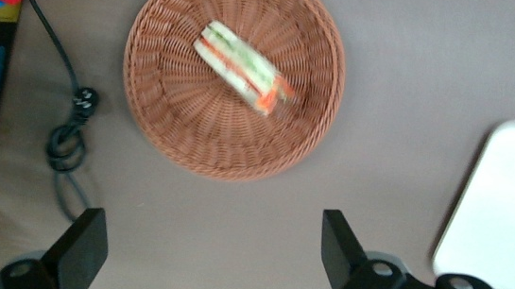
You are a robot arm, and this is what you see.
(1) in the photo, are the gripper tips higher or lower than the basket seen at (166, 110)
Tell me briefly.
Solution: In the photo, the gripper tips appear lower than the basket seen at (166, 110).
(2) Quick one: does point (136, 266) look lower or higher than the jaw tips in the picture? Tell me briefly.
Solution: Point (136, 266) is lower in the picture.
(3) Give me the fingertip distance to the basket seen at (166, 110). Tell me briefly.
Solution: Looks like 0.384 m.
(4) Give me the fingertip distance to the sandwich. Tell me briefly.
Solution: Looks like 0.286 m.
